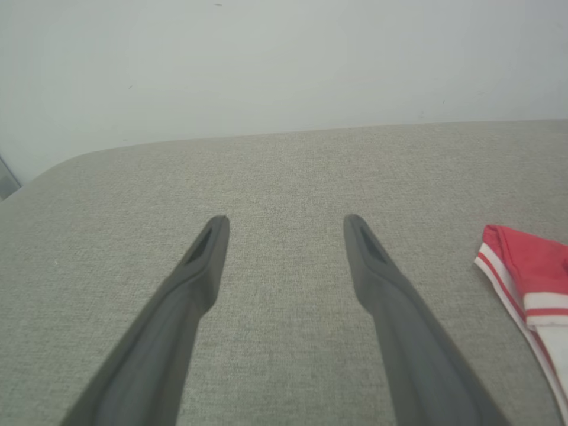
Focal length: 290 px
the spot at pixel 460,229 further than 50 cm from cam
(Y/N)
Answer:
N
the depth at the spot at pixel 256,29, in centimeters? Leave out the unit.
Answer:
50.2
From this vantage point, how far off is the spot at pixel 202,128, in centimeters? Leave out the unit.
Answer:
62.6
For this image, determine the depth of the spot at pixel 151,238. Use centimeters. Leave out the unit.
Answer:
25.3
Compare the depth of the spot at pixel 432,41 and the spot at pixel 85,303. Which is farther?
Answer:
spot at pixel 432,41
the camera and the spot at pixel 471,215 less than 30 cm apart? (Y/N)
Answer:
Y
